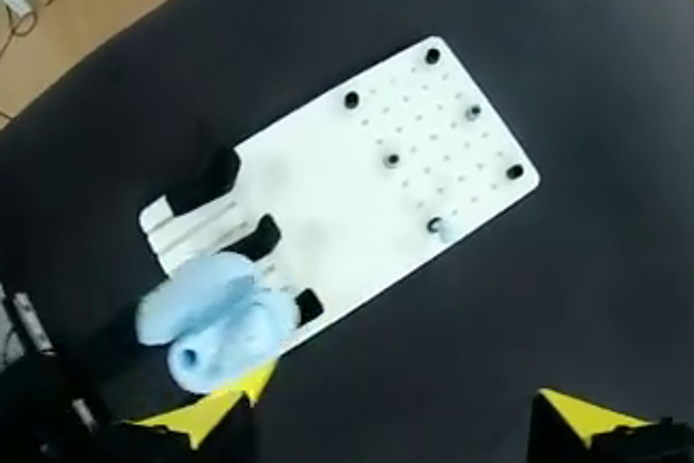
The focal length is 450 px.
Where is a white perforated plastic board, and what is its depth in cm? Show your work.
Location: (383, 180)
Edge pixels: (285, 118), (390, 284)
Span in pixels = √((390 - 285)² + (284 - 118)²) = 196 px
Actual span ≈ 15.6 cm
Depth = focal length × actual span / span in pixels = 450 × 15.6 / 196 = 35.8 cm
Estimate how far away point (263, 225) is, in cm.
30.3
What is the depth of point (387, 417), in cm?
33.6
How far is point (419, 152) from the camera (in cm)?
35.4
